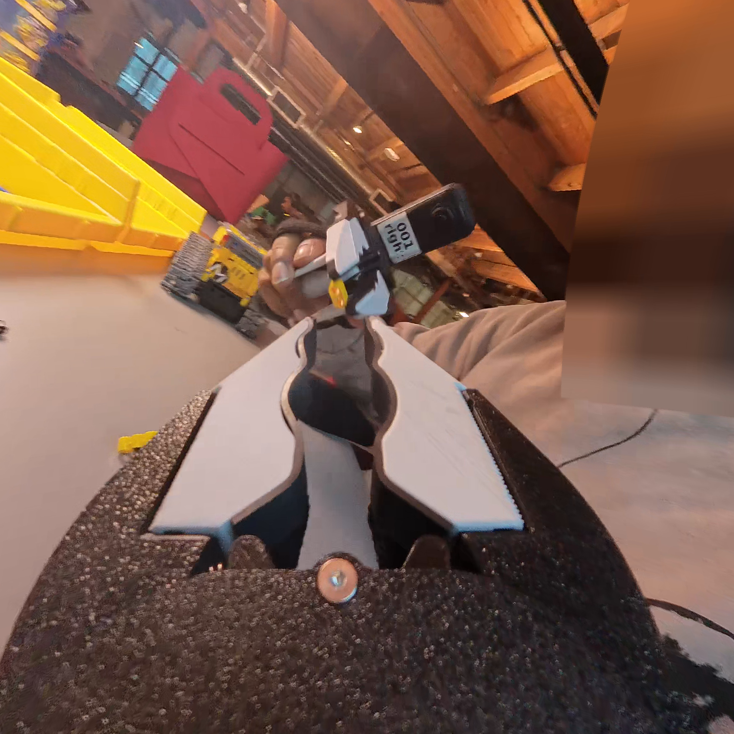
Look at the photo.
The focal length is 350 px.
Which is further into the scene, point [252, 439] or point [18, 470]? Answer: point [18, 470]
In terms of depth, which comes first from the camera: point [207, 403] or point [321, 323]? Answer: point [207, 403]
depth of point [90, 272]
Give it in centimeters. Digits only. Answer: 35.3
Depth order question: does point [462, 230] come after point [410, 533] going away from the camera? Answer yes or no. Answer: yes
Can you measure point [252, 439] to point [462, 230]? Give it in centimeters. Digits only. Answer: 27.6
